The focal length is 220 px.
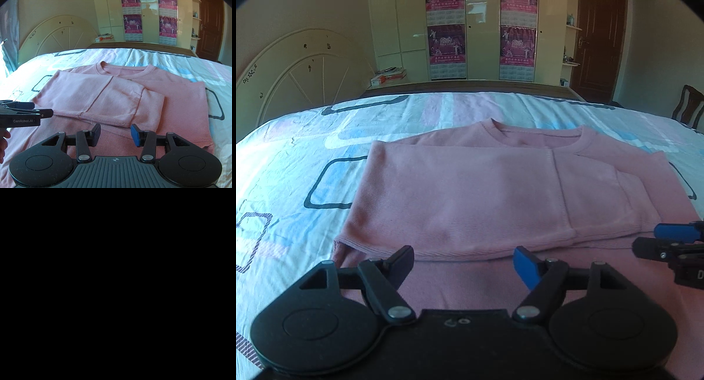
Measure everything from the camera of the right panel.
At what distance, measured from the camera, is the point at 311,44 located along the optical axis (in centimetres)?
87.3

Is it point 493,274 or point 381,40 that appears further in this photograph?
point 381,40

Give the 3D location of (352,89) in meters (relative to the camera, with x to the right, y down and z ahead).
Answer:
(-0.984, -0.955, 1.545)

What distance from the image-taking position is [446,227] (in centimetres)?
21.5

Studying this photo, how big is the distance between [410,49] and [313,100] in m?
1.382

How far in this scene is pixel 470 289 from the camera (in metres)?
0.173

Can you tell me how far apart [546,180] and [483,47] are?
2334 millimetres

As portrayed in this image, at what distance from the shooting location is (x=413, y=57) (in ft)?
6.559

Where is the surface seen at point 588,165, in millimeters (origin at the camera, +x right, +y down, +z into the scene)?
(174, -47, 268)

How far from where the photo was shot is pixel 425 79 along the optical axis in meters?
2.188

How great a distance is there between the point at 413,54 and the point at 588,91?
253.4 centimetres

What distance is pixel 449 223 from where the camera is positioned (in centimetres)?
21.8

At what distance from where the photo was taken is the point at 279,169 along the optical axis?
1.024 ft

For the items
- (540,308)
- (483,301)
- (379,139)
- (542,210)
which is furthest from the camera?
(379,139)

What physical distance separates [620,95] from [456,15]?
2745 millimetres

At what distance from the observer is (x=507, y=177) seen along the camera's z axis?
0.830ft

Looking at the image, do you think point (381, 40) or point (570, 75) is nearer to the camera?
point (381, 40)

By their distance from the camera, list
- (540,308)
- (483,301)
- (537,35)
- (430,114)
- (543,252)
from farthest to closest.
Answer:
(537,35)
(430,114)
(543,252)
(483,301)
(540,308)

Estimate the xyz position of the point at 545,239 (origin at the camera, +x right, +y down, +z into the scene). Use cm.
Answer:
(7.4, 3.8, 19.0)

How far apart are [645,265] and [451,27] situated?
248.8 centimetres

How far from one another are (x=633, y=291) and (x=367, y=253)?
0.694ft

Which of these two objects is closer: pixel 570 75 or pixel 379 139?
pixel 379 139

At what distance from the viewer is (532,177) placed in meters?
0.253
